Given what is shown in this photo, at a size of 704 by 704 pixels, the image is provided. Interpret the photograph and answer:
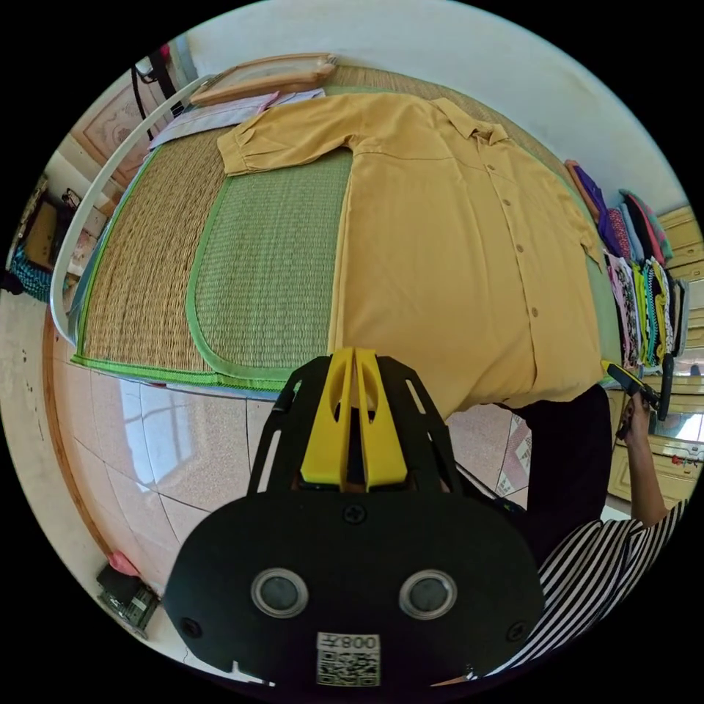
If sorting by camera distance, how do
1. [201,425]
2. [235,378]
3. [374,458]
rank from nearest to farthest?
1. [374,458]
2. [235,378]
3. [201,425]

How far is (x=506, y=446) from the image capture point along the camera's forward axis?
985 millimetres

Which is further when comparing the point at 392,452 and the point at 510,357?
the point at 510,357

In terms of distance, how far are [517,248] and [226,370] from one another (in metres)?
0.564

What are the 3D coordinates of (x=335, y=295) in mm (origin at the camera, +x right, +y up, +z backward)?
(-29, 82, -264)

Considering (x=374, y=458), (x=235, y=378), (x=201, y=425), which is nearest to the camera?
(x=374, y=458)

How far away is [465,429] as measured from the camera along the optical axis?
3.149ft

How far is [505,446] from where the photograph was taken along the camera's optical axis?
38.76 inches

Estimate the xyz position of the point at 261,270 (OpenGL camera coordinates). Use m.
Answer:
(-0.136, 0.123, -0.259)

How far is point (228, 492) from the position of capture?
0.842 meters

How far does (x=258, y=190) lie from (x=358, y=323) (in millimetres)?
296

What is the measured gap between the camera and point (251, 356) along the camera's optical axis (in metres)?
0.251

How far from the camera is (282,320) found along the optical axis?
0.260m

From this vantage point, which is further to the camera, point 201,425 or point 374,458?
point 201,425

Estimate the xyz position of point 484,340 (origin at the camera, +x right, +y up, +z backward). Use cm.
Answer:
(20.5, 2.7, -29.3)

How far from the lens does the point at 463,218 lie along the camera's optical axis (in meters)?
0.295

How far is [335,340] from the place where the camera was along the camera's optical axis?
25.5 cm

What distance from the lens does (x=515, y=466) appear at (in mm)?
989

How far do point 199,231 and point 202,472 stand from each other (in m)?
1.183

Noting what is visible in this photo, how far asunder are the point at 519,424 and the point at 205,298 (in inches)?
59.85

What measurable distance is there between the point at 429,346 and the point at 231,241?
1.108 ft

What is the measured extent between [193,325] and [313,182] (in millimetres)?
301
